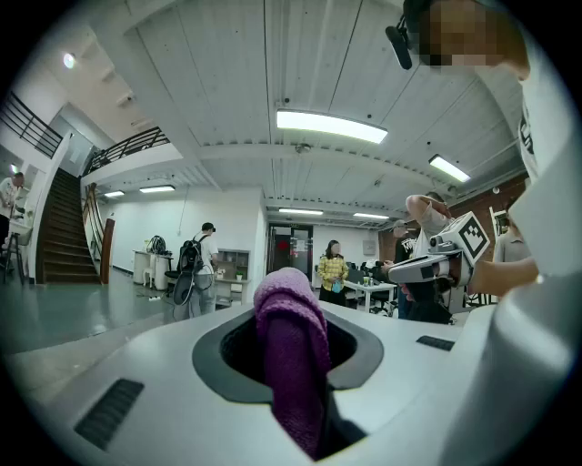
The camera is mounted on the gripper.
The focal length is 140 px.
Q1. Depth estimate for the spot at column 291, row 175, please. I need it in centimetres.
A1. 266.8 centimetres.

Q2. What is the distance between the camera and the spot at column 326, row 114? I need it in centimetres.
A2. 101.8 centimetres.

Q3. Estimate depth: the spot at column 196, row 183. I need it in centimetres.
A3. 292.6 centimetres.

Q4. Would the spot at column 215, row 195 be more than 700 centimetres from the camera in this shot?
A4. No.

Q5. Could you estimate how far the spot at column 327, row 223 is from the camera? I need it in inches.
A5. 186.5 inches.

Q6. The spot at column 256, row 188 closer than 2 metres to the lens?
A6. No.

